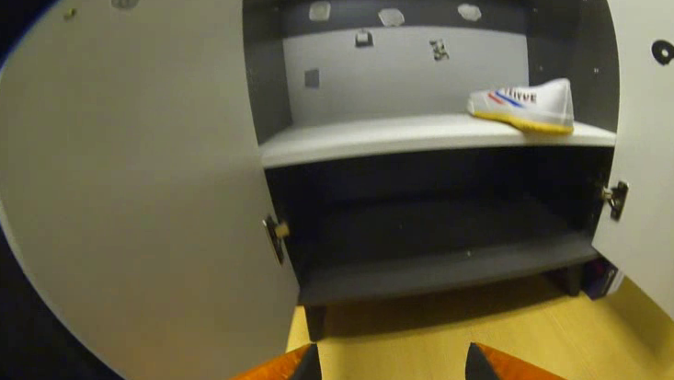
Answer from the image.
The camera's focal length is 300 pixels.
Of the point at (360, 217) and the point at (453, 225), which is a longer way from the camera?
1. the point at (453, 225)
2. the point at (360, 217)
2. the point at (360, 217)
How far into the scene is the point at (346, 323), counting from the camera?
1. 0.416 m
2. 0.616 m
1. 0.416 m
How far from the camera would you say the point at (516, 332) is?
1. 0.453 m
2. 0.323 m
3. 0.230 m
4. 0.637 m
2. 0.323 m
